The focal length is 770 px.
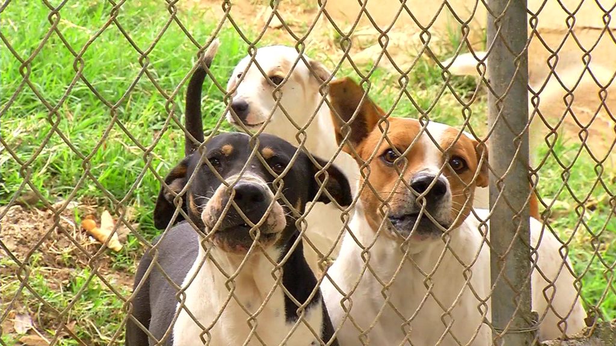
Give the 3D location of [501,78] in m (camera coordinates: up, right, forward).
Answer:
(0.31, 0.65, 2.59)

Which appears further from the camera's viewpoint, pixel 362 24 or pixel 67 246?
pixel 362 24

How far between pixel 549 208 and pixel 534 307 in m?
1.00

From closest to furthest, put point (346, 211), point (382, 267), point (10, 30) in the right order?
point (346, 211) < point (382, 267) < point (10, 30)

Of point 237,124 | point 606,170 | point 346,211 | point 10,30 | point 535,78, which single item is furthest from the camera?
point 535,78

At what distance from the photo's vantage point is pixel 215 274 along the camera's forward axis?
2.59 metres

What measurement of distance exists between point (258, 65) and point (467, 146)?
1.47 m

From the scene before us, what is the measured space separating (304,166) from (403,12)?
5594 mm

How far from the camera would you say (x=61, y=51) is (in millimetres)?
5547

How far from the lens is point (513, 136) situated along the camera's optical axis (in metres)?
2.60

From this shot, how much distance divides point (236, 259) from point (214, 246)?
0.58ft

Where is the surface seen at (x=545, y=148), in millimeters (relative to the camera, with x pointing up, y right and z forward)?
(201, 1956, 6387)

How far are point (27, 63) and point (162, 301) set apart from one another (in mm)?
1560

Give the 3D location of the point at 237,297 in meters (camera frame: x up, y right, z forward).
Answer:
(-0.43, -0.24, 2.66)

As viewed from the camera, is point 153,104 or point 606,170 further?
point 606,170

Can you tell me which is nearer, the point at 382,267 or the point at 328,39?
the point at 382,267

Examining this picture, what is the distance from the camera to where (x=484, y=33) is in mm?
7637

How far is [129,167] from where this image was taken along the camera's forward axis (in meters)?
4.67

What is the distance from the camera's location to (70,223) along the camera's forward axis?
14.3 ft

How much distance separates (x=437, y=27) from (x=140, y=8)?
10.2ft

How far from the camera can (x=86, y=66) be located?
17.6ft

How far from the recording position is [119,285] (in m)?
4.10

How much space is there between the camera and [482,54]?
578 cm
